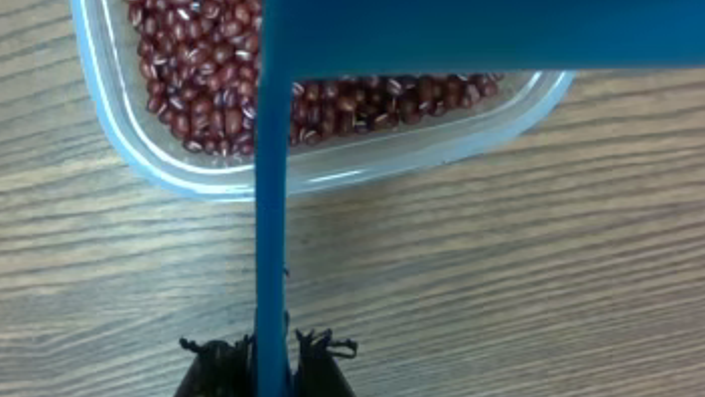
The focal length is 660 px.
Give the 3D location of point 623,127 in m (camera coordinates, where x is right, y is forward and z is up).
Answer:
(0.117, 0.295, 0.031)

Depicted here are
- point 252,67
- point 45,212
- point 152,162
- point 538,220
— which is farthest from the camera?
point 538,220

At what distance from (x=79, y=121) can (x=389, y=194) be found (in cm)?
13.8

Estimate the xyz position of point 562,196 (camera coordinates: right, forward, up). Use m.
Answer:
(0.091, 0.297, 0.002)

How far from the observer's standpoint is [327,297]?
292 millimetres

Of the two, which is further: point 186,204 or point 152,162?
point 186,204

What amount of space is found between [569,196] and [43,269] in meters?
0.232

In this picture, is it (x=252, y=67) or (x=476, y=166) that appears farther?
(x=476, y=166)

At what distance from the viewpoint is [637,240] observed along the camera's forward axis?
304mm

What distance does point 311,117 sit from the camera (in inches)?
9.23

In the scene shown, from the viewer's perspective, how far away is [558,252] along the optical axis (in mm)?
301

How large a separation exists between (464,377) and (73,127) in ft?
0.668

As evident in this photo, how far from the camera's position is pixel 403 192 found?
11.37 inches

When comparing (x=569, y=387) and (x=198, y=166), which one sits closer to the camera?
(x=198, y=166)

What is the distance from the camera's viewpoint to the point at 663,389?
1.035 feet

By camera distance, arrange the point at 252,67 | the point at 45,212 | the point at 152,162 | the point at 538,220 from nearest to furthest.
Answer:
the point at 152,162 → the point at 252,67 → the point at 45,212 → the point at 538,220

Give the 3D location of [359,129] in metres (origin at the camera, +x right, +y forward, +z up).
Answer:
(0.002, 0.233, 0.025)

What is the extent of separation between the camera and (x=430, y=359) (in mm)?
302

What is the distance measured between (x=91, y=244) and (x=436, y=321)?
0.155 meters

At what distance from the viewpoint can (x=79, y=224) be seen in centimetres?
27.5

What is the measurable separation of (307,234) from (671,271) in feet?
0.532

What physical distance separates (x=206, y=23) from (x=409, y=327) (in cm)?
16.0

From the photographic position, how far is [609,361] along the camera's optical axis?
31.1cm
